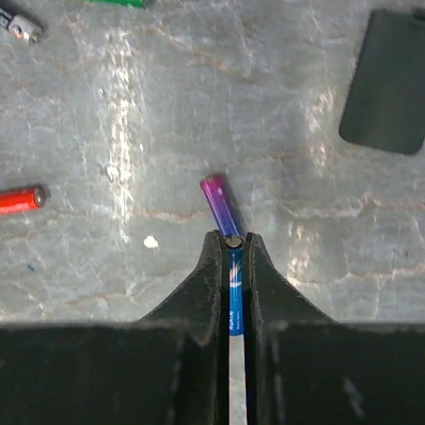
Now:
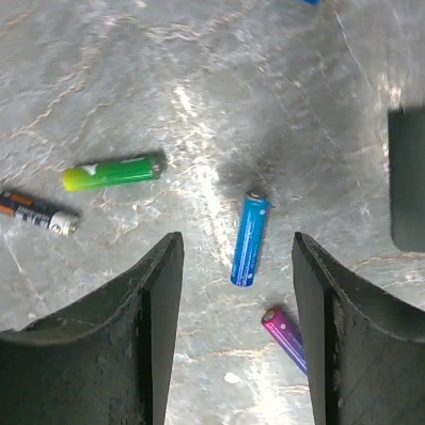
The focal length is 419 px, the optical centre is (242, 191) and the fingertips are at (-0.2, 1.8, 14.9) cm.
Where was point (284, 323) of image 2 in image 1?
[221, 188]
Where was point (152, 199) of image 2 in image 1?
[128, 32]
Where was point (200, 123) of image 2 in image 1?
out of view
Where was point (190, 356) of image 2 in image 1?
[116, 210]
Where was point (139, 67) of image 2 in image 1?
out of view
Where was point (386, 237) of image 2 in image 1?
[334, 128]
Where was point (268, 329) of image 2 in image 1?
[204, 192]
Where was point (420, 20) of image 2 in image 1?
out of view
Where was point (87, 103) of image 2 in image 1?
out of view
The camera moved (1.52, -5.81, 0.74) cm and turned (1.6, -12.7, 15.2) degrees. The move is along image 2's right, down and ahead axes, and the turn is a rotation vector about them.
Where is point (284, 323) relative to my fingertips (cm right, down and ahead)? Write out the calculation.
Same point in image 1: (221, 188)
Lens distortion: small
Corrected for the turn = (221, 188) rotated by (-1.6, 12.7, -15.2) degrees = (315, 193)
Shift in y = 193 - 323 = -130 px
Pixels from centre = 193 - 191 = 2 px
Depth = (focal length * move down - pixels from centre * move ahead) / shift = (419 * (-5.81) - 2 * 0.74) / (-130) = (-2434.39 - 1.48) / (-130) = -2435.87 / (-130) = 18.7 cm
Right of the camera = (x - centre x) * depth / focal length = (284 - 242) * 18.7 / 419 = 1.9 cm
Down from the camera = (y - centre y) * depth / focal length = (323 - 191) * 18.7 / 419 = 5.9 cm
Offset = (right, down, depth) - fingertips = (1.9, 5.9, 18.7) - (-0.2, 1.8, 14.9) = (2.1, 4.1, 3.8) cm
Would closing now pinch that exact spot? no
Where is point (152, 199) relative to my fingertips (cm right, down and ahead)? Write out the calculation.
Same point in image 1: (128, 32)
Lens distortion: small
Corrected for the turn = (128, 32) rotated by (-1.6, 12.7, -15.2) degrees = (189, 73)
Shift in y = 73 - 199 = -126 px
Pixels from centre = 73 - 191 = -118 px
Depth = (focal length * move down - pixels from centre * move ahead) / shift = (419 * (-5.81) - (-118) * 0.74) / (-126) = (-2434.39 - (-87.32)) / (-126) = -2347.07 / (-126) = 18.6 cm
Right of the camera = (x - centre x) * depth / focal length = (152 - 242) * 18.6 / 419 = -4.0 cm
Down from the camera = (y - centre y) * depth / focal length = (199 - 191) * 18.6 / 419 = 0.4 cm
Offset = (right, down, depth) - fingertips = (-4.0, 0.4, 18.6) - (-0.2, 1.8, 14.9) = (-3.8, -1.4, 3.7) cm
Would closing now pinch that exact spot? no
